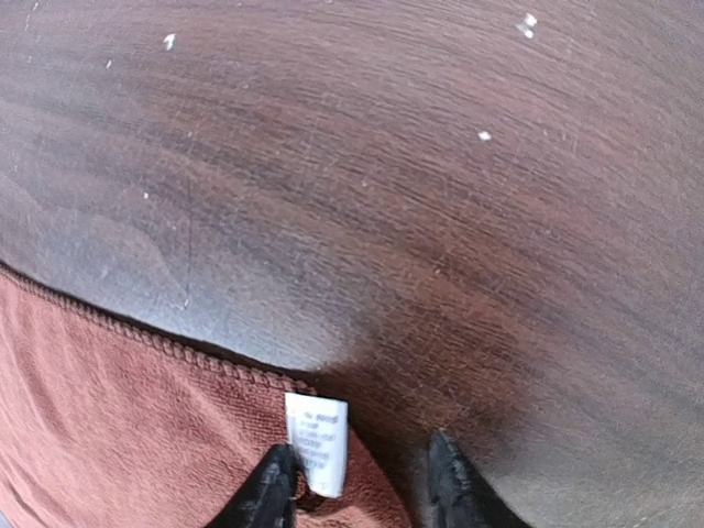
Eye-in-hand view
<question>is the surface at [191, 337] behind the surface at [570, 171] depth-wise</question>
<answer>yes</answer>
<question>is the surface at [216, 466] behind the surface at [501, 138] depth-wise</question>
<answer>yes</answer>
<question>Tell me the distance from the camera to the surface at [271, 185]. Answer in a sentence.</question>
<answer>I'd estimate 9.7 centimeters.</answer>
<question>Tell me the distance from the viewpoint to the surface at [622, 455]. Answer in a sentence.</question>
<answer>It's about 8.2 centimeters away.</answer>
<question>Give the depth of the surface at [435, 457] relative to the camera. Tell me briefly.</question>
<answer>Close to 8.3 centimeters.</answer>
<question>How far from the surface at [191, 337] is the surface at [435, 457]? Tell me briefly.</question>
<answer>About 7.9 centimeters.</answer>
